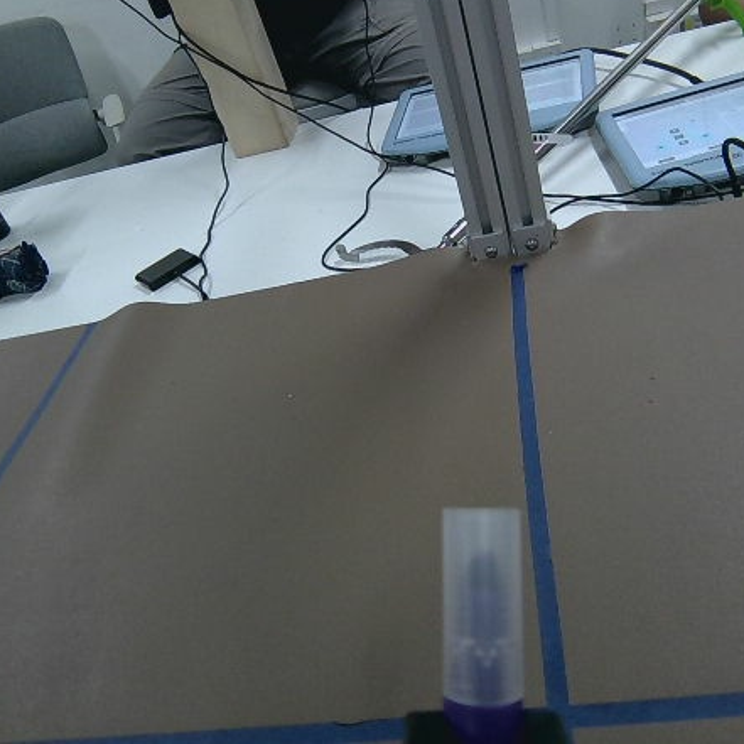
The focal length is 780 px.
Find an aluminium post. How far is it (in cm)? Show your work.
Position in the image: (468, 86)
Endpoints: (437, 101), (521, 85)
Size in the image = √((521 − 437)² + (101 − 85)²) = 86 px
Real size ≈ 6.1 cm
Distance = focal length × real size ÷ size in the image = 780 × 6.1 ÷ 86 = 55.3 cm
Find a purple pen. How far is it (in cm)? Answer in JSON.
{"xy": [483, 626], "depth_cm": 15.5}
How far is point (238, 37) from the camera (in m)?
1.146
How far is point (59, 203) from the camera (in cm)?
132.3
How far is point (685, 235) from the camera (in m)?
0.595
